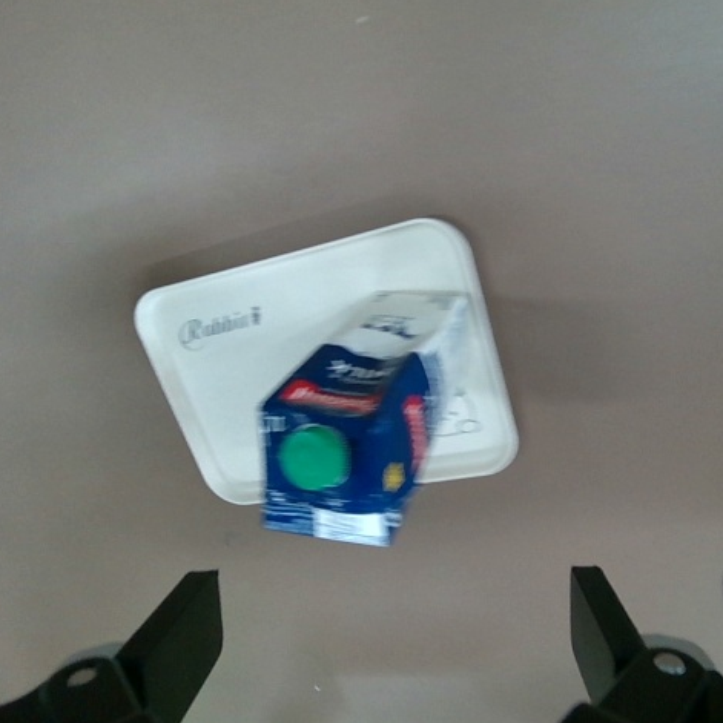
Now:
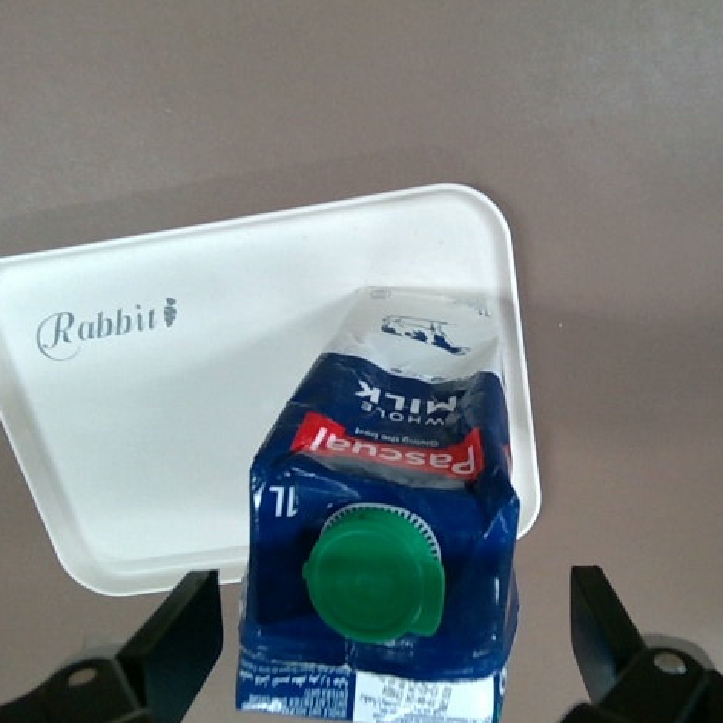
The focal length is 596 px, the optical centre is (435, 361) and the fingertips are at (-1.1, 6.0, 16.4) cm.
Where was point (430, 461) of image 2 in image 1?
[355, 403]
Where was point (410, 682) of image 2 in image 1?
[337, 514]
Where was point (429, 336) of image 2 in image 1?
[392, 329]
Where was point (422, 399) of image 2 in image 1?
[370, 369]
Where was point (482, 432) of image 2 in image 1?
[390, 387]
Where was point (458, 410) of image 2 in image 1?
[385, 375]
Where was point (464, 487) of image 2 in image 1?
[365, 416]
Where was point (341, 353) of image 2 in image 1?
[330, 344]
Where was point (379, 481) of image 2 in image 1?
[319, 413]
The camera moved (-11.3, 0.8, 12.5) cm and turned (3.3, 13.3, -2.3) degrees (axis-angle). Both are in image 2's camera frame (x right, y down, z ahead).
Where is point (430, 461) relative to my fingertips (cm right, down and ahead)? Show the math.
Same point in image 1: (355, 403)
Lens distortion: small
Corrected for the turn = (355, 403) rotated by (-3.3, -13.3, 2.3) degrees = (203, 435)
Shift in x = 203 - 430 = -227 px
Pixels from centre = 203 - 435 = -232 px
Depth = (focal length * move right - pixels from centre * move ahead) / shift = (596 * (-11.3) - (-232) * 12.5) / (-227) = (-6734.8 - (-2900)) / (-227) = -3834.8 / (-227) = 16.9 cm
Right of the camera = (x - centre x) * depth / focal length = (430 - 435) * 16.9 / 596 = -0.1 cm
Down from the camera = (y - centre y) * depth / focal length = (461 - 361) * 16.9 / 596 = 2.8 cm
From the fingertips = (right, down, depth) - fingertips = (-0.1, 2.8, 16.9) - (-1.1, 6.0, 16.4) = (1.0, -3.2, 0.5) cm
Would the fingertips close on that exact spot? no
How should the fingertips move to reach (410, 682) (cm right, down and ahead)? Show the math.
Same point in image 1: (337, 514)
Lens distortion: small
Corrected for the turn = (337, 514) rotated by (-3.3, -13.3, 2.3) degrees = (176, 556)
Shift in x = 176 - 410 = -234 px
Pixels from centre = 176 - 435 = -259 px
Depth = (focal length * move right - pixels from centre * move ahead) / shift = (596 * (-11.3) - (-259) * 12.5) / (-234) = (-6734.8 - (-3237.5)) / (-234) = -3497.3 / (-234) = 14.9 cm
Right of the camera = (x - centre x) * depth / focal length = (410 - 435) * 14.9 / 596 = -0.6 cm
Down from the camera = (y - centre y) * depth / focal length = (682 - 361) * 14.9 / 596 = 8.0 cm
From the fingertips = (right, down, depth) - fingertips = (-0.6, 8.0, 14.9) - (-1.1, 6.0, 16.4) = (0.5, 2.0, -1.5) cm
Would the fingertips close on that exact spot? no
